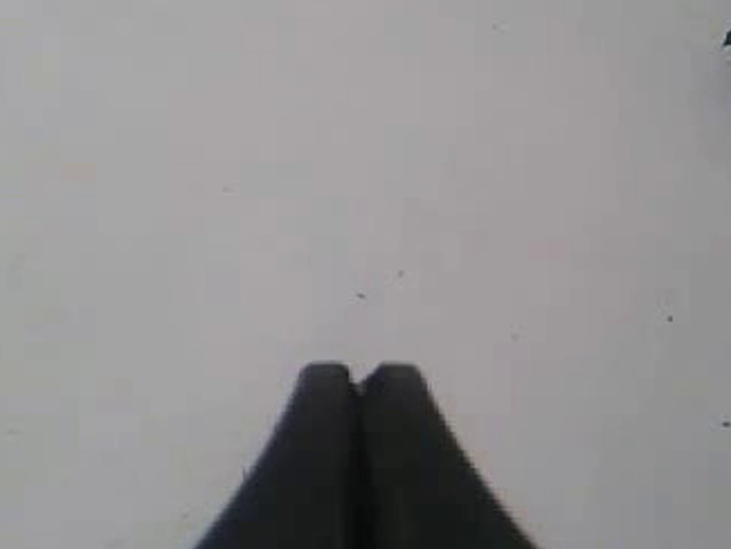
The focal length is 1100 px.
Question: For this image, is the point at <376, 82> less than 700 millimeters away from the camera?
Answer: Yes.

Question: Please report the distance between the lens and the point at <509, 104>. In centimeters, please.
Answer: 40.4 centimeters.

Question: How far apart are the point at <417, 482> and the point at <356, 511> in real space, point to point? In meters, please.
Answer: 0.006 meters.

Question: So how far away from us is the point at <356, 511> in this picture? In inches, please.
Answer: 3.7 inches.

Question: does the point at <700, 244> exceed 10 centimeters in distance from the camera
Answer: Yes.

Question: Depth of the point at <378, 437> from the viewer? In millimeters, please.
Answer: 100 millimeters.

